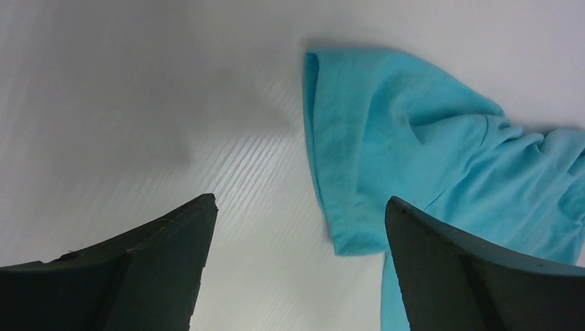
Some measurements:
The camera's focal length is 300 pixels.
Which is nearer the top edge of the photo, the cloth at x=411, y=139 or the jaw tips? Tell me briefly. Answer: The cloth at x=411, y=139 is nearer the top of the photo than the jaw tips.
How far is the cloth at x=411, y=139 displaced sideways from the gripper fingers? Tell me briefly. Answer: From here, 82 millimeters to the right.
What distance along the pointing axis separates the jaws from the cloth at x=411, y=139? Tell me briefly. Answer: Approximately 71 millimeters.
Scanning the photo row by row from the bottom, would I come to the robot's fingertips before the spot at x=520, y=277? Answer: No.
